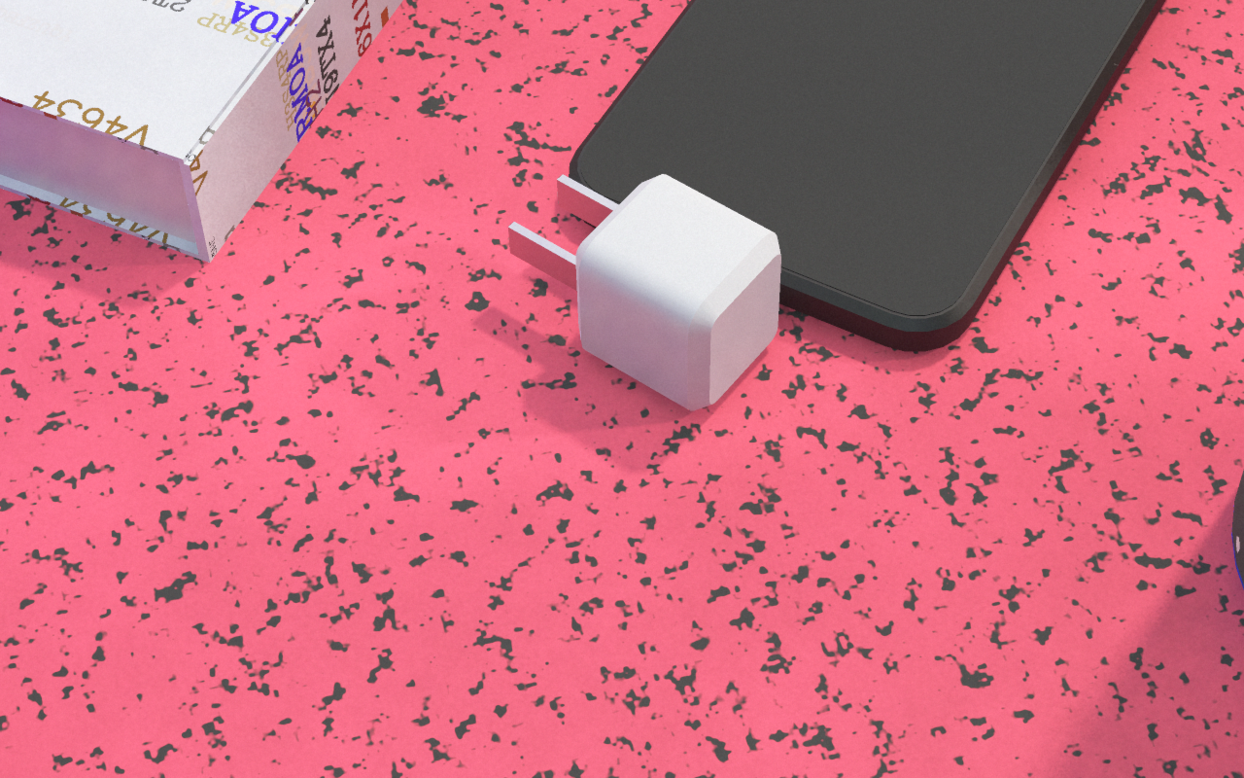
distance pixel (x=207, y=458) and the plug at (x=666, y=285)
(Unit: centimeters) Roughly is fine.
Looks like 8 centimetres.
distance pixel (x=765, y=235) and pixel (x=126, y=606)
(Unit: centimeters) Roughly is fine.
Looks like 11 centimetres.
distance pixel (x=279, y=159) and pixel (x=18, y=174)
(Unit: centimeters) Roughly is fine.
Looks like 4 centimetres.
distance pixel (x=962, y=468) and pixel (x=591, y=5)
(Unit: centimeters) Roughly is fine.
Looks like 12 centimetres.
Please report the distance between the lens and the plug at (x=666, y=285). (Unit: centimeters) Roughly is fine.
It's roughly 39 centimetres from the lens.
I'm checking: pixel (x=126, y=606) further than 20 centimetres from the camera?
Yep.
